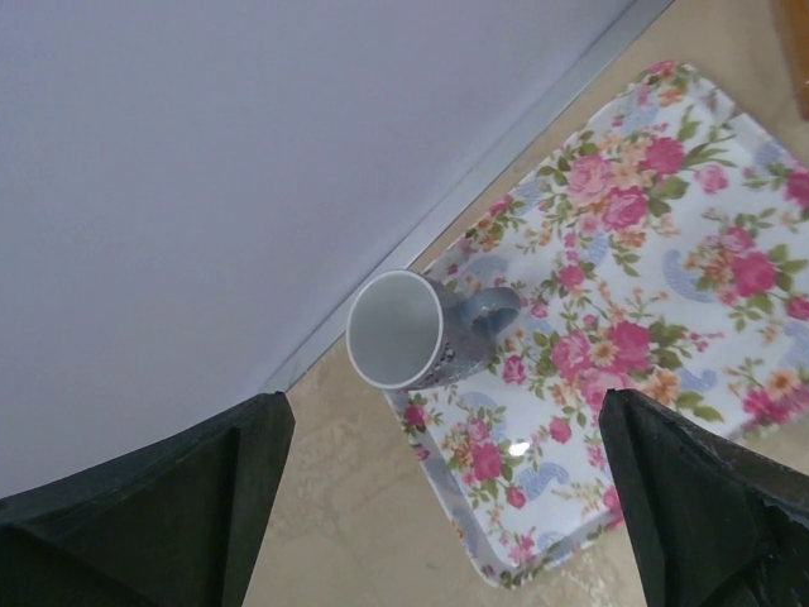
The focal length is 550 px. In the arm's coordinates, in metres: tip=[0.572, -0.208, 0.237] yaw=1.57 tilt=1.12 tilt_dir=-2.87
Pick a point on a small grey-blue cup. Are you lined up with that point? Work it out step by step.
Small grey-blue cup: at (420, 331)
Where the gripper would land if it went straight down: (633, 417)
Error right in the image ≈ -0.099 m
Error up in the image ≈ 0.048 m
Image right, in the arm's axes = (cos(yaw), sin(yaw)) = (cos(1.57), sin(1.57)) = (0.001, 1.000)
Image up, in the arm's axes = (-sin(yaw), cos(yaw)) = (-1.000, 0.001)
Move = error right × image right + error up × image up = -0.099 × (0.001, 1.000) + 0.048 × (-1.000, 0.001) = (-0.048, -0.099) m
Goal = tip + move = (0.572, -0.208) + (-0.048, -0.099) = (0.524, -0.307) m
Distance to move = √((-0.048)² + (-0.099)²) = 0.110 m
Lined up (within 0.02 m)? 0.110 ≥ 0.02, so no
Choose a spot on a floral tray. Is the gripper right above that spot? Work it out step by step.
Floral tray: at (742, 190)
Where the gripper would land if it went straight down: (633, 417)
Error right in the image ≈ 0.073 m
Error up in the image ≈ 0.129 m
Image right, in the arm's axes = (cos(yaw), sin(yaw)) = (cos(1.57), sin(1.57)) = (0.001, 1.000)
Image up, in the arm's axes = (-sin(yaw), cos(yaw)) = (-1.000, 0.001)
Move = error right × image right + error up × image up = 0.073 × (0.001, 1.000) + 0.129 × (-1.000, 0.001) = (-0.129, 0.073) m
Goal = tip + move = (0.572, -0.208) + (-0.129, 0.073) = (0.443, -0.135) m
Distance to move = √((-0.129)² + 0.073²) = 0.148 m
Lined up (within 0.02 m)? 0.148 ≥ 0.02, so no
